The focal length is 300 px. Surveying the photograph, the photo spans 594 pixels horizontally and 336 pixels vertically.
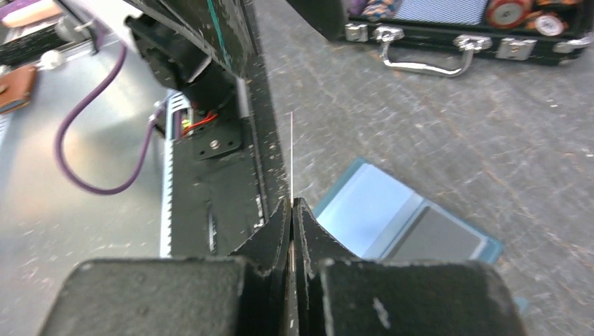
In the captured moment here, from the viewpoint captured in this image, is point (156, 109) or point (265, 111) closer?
point (265, 111)

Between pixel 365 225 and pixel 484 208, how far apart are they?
111 millimetres

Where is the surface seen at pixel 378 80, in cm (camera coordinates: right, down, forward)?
(10.5, -11.3, 38.2)

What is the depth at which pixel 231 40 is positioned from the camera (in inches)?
4.60

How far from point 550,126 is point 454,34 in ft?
0.451

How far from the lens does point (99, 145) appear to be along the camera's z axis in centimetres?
46.4

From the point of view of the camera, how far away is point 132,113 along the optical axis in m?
0.478

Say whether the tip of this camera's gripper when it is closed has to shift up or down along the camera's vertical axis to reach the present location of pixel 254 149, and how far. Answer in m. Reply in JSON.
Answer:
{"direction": "up", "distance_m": 0.042}

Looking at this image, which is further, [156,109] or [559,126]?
[156,109]

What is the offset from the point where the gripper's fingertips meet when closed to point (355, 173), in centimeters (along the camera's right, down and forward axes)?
(6.4, -1.2, 17.0)

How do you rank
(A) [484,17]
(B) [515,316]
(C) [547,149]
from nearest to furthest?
(B) [515,316], (C) [547,149], (A) [484,17]

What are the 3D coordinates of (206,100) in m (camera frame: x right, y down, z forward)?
(-0.115, -0.090, 0.393)

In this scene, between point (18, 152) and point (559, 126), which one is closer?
point (559, 126)

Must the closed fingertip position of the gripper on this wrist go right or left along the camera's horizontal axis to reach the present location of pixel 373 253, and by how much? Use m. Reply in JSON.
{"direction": "right", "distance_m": 0.073}

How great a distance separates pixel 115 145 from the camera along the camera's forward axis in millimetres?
453

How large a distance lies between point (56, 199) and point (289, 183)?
0.352 m

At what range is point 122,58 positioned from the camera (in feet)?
1.763

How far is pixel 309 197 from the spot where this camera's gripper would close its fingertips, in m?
0.185

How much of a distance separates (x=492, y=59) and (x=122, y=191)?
47.5cm

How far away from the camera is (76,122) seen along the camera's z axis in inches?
19.91

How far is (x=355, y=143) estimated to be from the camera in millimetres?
349

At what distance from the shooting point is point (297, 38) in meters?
0.460

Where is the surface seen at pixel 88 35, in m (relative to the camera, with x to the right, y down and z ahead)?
(-0.420, -0.272, 0.607)

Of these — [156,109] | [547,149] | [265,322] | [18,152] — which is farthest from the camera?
[18,152]

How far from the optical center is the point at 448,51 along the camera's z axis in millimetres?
367

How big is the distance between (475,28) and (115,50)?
0.606 metres

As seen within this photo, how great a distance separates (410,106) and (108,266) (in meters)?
0.365
